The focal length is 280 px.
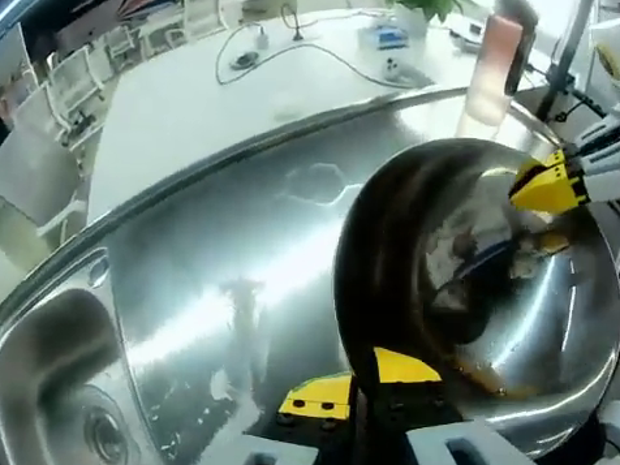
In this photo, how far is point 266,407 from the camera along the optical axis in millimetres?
165

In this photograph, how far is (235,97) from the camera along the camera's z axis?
0.522 meters

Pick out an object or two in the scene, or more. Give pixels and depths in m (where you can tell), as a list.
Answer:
- sink (64, 401)
- steel counter (222, 283): 0.227 m
- bowl (535, 324)

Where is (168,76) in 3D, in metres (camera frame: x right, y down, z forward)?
(-0.473, -0.499, 0.700)

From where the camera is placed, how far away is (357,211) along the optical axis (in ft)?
0.424

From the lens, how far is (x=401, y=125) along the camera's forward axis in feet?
1.120

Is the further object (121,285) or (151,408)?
(121,285)

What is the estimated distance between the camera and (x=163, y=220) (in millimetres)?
276

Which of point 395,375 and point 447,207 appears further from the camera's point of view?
point 447,207

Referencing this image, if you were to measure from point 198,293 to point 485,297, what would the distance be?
227 millimetres

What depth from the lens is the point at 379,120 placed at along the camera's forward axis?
35.1 cm

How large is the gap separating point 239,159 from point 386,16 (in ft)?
4.292

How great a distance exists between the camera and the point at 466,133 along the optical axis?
0.334 m

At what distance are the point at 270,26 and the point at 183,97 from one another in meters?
0.692

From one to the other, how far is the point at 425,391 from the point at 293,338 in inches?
5.29

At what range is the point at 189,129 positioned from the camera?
0.462 meters

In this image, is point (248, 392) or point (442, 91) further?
point (442, 91)

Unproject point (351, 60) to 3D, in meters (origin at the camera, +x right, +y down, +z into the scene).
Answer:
(0.091, -0.449, 0.612)
